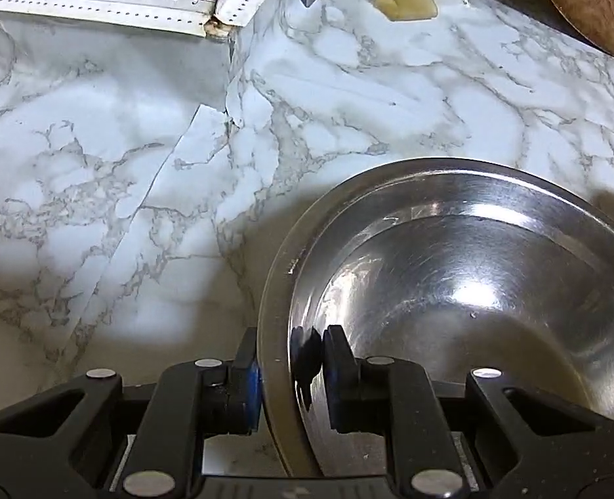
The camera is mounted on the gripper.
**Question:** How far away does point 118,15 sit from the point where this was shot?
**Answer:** Around 22.4 cm.

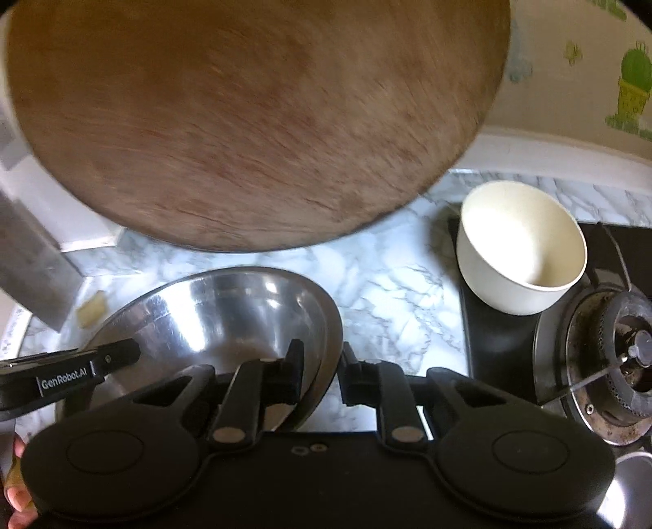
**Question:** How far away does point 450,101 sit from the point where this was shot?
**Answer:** Around 16.3 cm.

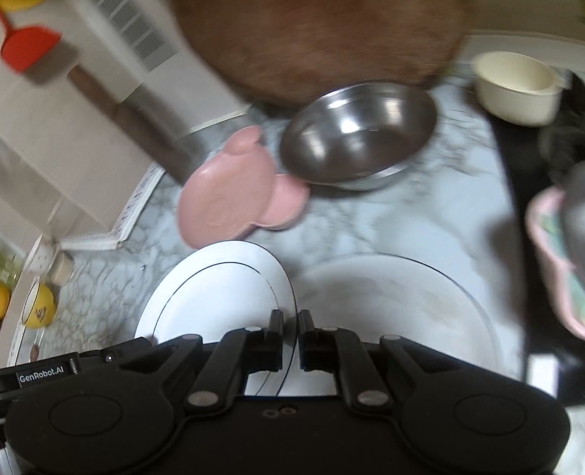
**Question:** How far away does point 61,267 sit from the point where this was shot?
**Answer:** Around 56.8 cm.

